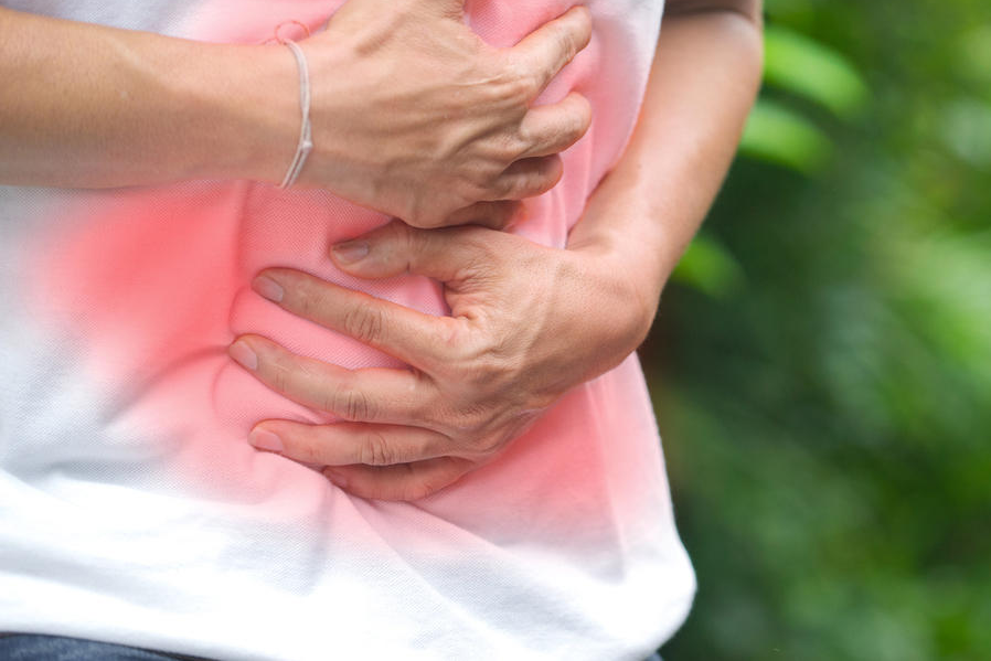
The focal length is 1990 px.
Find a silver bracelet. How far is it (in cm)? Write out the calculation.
Location: (301, 105)
Opposite edges: (292, 184), (296, 21)
Size in the image = √((296 − 292)² + (184 − 21)²) = 163 px
Real size ≈ 6.3 cm
Distance = focal length × real size / size in the image = 1990 × 6.3 / 163 = 76.9 cm
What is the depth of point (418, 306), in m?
0.85
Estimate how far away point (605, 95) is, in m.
0.91
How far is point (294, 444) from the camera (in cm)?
81.1
